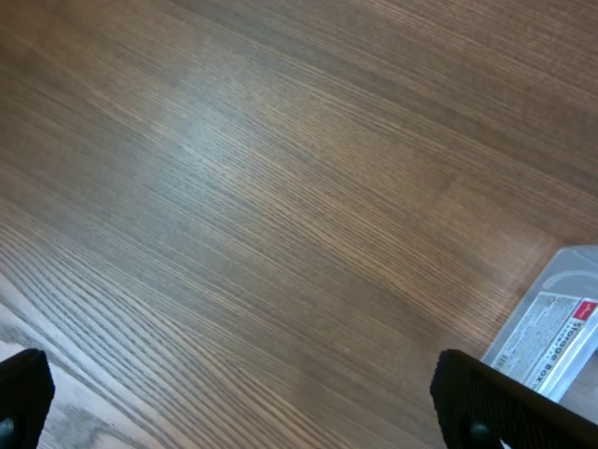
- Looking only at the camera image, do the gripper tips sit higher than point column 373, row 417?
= yes
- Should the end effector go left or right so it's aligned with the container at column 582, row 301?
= right
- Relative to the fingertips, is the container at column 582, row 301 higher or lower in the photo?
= higher
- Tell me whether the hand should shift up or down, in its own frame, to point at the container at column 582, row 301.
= down
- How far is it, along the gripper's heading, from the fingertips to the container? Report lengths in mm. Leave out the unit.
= 120
